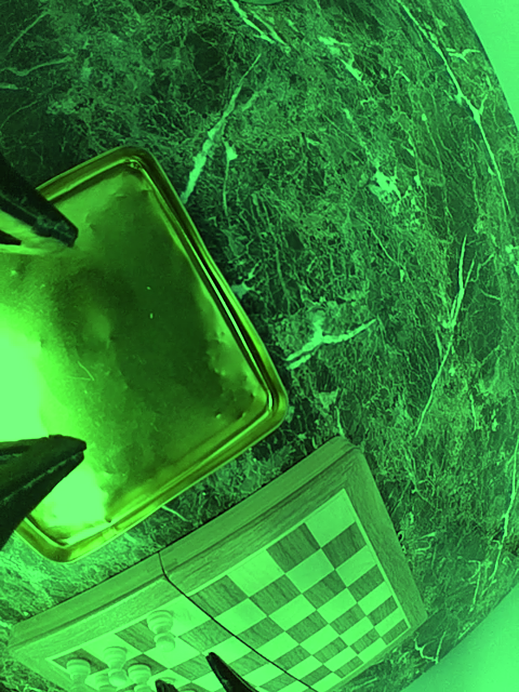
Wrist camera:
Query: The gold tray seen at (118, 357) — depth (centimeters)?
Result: About 18.2 centimetres.
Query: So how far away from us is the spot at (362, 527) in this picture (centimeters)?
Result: That's 23.2 centimetres.
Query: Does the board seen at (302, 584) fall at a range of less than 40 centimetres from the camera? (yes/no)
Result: yes
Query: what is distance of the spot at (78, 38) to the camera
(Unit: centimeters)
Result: The camera is 14.9 centimetres from the spot at (78, 38).
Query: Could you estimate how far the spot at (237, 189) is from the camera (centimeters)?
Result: Roughly 19.8 centimetres from the viewpoint.
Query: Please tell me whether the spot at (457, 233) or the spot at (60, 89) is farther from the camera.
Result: The spot at (457, 233) is deeper.
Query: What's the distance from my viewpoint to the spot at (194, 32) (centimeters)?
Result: I'd estimate 17.4 centimetres.
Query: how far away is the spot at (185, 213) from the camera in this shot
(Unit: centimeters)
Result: Close to 17.7 centimetres.
